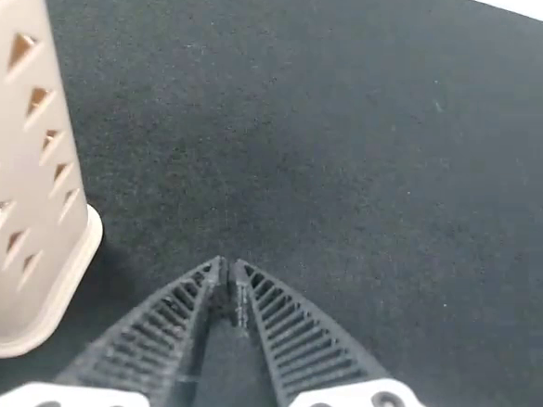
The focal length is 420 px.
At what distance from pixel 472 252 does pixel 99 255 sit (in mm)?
223

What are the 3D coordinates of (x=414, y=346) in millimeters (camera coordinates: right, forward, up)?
(74, 224, -74)

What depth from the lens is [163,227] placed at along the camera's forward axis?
0.223 metres

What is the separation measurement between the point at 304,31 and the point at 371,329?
0.241m

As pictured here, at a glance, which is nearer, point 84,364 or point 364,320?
point 84,364

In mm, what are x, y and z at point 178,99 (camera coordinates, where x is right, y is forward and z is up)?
(-61, 275, 68)

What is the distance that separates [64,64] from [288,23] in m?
0.175

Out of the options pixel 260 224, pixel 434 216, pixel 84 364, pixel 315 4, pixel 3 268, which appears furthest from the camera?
pixel 315 4

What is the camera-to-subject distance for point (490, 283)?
26.3 centimetres

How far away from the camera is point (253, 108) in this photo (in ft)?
0.944

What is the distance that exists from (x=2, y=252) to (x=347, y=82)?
0.887 feet

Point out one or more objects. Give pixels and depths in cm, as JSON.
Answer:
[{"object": "basket wall", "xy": [21, 166], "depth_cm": 11.5}]

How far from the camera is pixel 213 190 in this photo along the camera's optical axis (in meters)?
0.243

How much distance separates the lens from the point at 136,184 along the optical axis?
0.766ft

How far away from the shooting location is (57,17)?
286 millimetres

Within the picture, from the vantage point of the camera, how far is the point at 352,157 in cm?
28.9

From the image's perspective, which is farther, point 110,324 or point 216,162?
point 216,162

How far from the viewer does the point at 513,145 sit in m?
0.339
